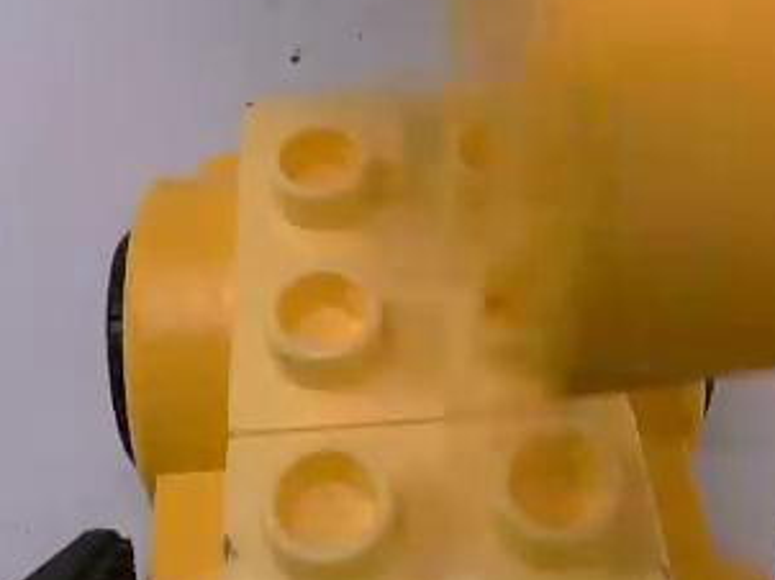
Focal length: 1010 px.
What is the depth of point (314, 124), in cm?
9.1
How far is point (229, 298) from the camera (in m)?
0.09
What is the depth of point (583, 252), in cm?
4.8
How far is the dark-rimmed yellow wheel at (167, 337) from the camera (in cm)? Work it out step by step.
Actual span ≈ 2.6 cm
Opposite edges: (162, 473), (174, 181)
Apparent span = √((174 − 162)² + (473 − 181)²) = 292 px
Depth = focal length × actual span ÷ apparent span = 1010 × 2.6 ÷ 292 = 9.0 cm
